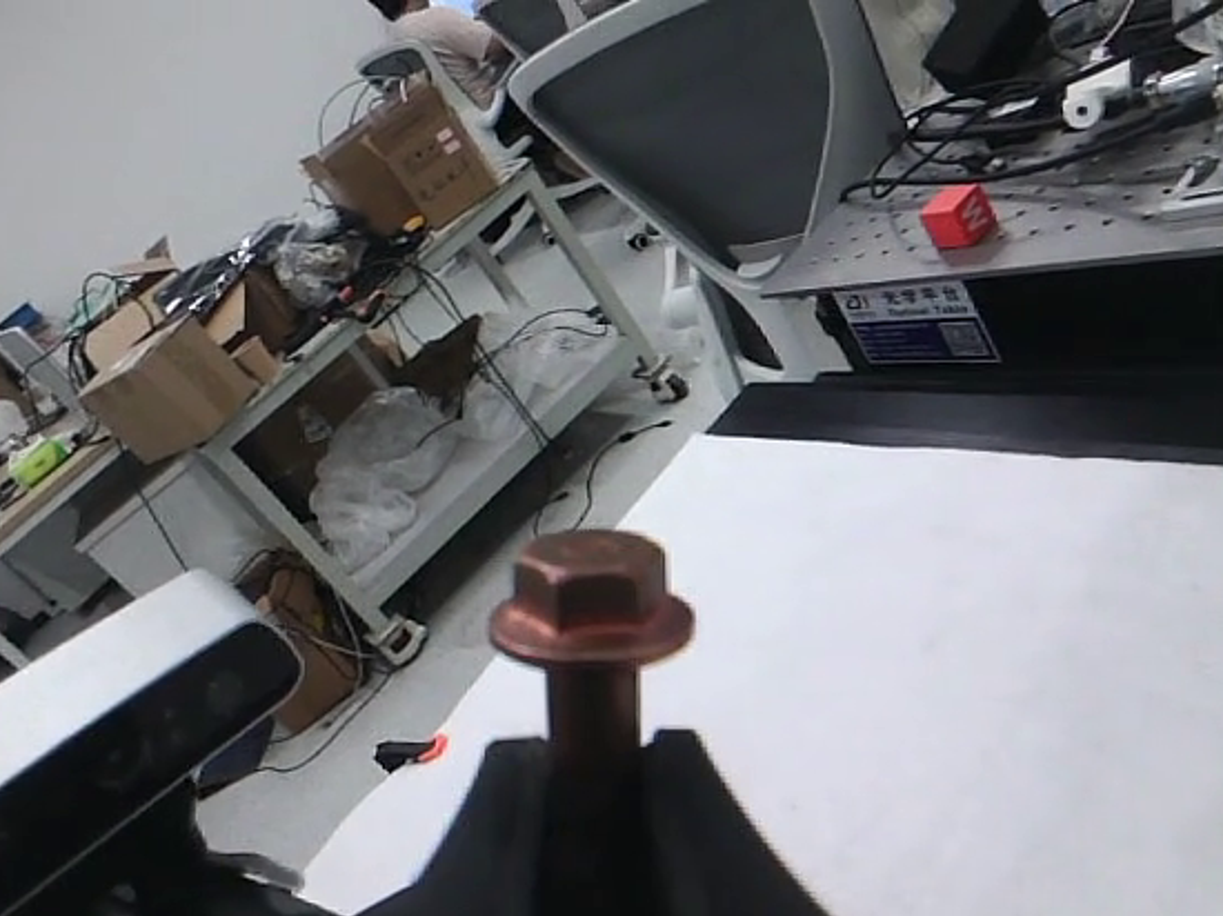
0.5 meters wide hole, the cardboard box at (179, 387) pass or not
Options: Yes | No
Yes
Hey, which is nearer the camera, the copper bolt at (592, 612) or the cardboard box at (179, 387)?
Options: the cardboard box | the copper bolt
the copper bolt
So how far is the cardboard box at (179, 387) from the copper bolt at (592, 612)?
Options: 2.934 meters | 1.313 meters | 1.963 meters | 0.878 meters
1.963 meters
